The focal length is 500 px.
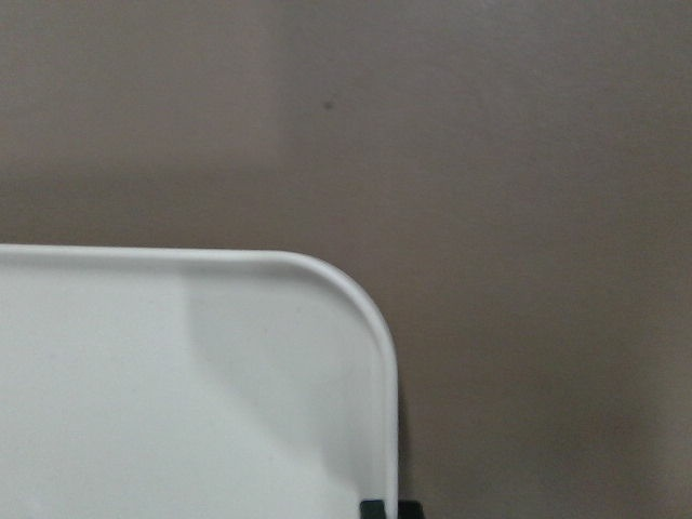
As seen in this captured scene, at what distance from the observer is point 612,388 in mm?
175

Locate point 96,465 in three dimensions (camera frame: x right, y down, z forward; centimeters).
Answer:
(-9.4, 7.8, 18.7)

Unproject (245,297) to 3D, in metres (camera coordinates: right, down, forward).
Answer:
(-0.037, 0.015, 0.183)

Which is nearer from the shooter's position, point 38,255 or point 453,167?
point 453,167

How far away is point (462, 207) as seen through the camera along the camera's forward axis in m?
0.178

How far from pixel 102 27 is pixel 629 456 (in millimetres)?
260

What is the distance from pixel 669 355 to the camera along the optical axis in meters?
0.168

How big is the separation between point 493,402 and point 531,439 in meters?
0.019

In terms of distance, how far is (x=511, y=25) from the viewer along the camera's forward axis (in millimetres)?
165

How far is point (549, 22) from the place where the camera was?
0.530 feet

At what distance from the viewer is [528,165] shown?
6.71 inches

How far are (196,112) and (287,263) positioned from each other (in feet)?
0.234

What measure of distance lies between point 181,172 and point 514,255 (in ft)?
0.440

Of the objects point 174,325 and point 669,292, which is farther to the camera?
point 174,325

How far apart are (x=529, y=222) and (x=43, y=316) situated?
0.185 m

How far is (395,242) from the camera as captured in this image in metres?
0.186

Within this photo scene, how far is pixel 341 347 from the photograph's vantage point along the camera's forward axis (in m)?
0.178

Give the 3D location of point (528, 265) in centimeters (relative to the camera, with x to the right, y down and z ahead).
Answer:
(6.4, 0.3, 17.6)

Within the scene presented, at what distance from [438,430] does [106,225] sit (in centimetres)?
16.4

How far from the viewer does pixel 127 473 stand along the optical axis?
18.6cm
